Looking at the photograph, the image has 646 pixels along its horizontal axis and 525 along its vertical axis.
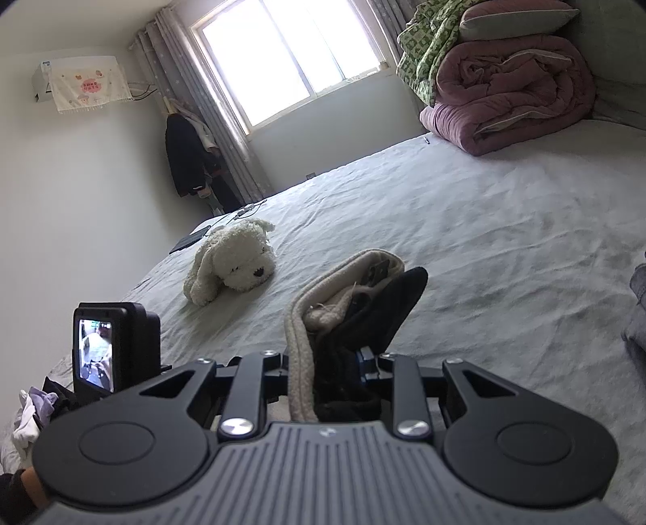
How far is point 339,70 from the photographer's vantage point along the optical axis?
2.125m

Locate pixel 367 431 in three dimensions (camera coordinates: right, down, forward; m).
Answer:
(0.009, 0.035, 0.057)

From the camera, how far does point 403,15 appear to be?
5.109ft

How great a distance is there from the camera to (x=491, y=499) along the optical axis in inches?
1.35

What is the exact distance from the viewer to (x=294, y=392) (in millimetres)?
94

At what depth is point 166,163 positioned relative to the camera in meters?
2.306

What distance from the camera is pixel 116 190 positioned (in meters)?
1.790

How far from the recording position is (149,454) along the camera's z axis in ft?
0.141

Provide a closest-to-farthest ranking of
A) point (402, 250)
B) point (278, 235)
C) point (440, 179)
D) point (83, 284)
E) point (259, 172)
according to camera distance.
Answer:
point (402, 250)
point (440, 179)
point (278, 235)
point (83, 284)
point (259, 172)

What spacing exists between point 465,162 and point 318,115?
75.10 inches

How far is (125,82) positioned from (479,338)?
2929 millimetres

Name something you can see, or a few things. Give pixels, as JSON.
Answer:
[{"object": "garment", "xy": [343, 307]}]

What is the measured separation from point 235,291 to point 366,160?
3.107 feet

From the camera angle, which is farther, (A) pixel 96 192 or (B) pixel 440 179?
(A) pixel 96 192

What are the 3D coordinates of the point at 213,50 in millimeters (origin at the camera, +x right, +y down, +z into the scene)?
(-1061, -2056, 2150)

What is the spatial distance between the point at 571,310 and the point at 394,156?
98.4 centimetres

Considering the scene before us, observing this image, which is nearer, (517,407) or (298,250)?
(517,407)

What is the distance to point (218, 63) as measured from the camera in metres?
2.212
